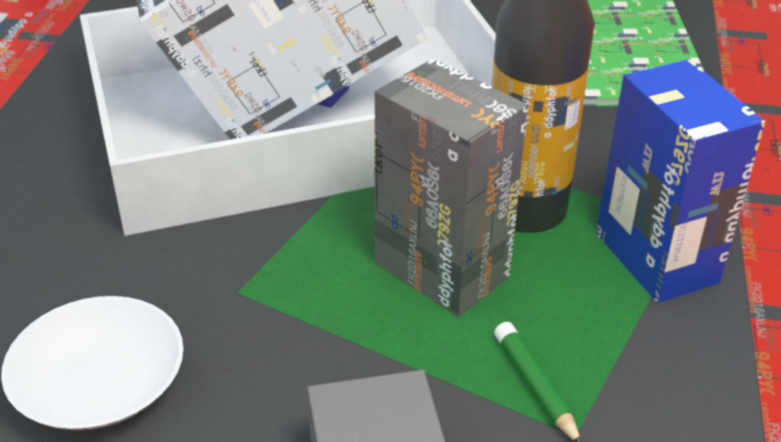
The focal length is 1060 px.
the box located at (676,178) distance to camera (m): 0.779
the bowl located at (92,363) distance to camera (m): 0.793
the spot at pixel (224,56) distance to camera (m): 0.927
the spot at pixel (694,265) distance to camera (m): 0.838
the spot at pixel (325,423) distance to camera (m): 0.684
